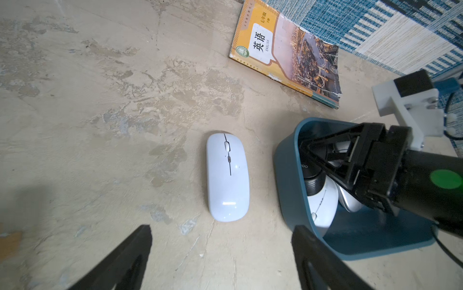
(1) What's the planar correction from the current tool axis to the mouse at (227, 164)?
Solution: It's 0.4 centimetres right and 3.1 centimetres down in the gripper's frame.
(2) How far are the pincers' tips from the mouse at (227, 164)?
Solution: I'd put it at 11.4 centimetres.
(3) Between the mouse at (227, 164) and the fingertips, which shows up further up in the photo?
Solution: In the photo, the mouse at (227, 164) appears further up.
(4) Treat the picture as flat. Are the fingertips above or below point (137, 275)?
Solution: In the picture, the fingertips are above point (137, 275).
